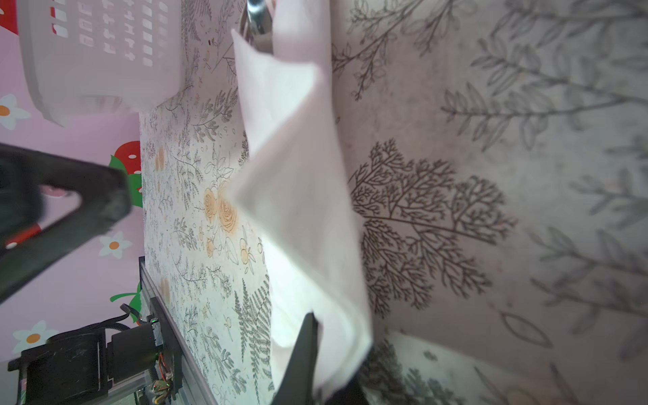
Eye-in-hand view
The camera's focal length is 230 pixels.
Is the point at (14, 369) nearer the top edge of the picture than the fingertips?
no
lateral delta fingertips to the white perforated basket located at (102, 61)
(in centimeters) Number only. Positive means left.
17.9
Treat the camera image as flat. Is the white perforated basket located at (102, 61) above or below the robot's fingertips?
above
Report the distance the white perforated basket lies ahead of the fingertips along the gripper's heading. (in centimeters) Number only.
15.6
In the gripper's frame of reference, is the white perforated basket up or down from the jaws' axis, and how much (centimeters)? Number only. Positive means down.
-9.8
